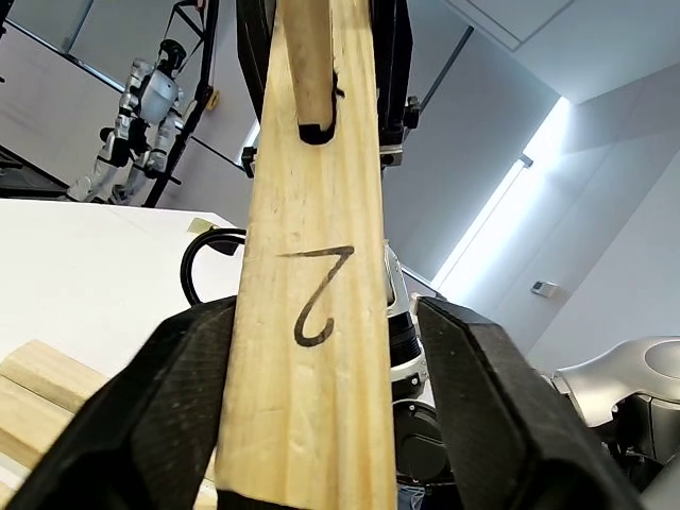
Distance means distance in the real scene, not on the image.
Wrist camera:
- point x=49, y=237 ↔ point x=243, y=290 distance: 59.0 centimeters
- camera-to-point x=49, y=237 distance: 49.7 centimeters
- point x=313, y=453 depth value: 7.2 centimeters
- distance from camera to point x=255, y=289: 8.8 centimeters
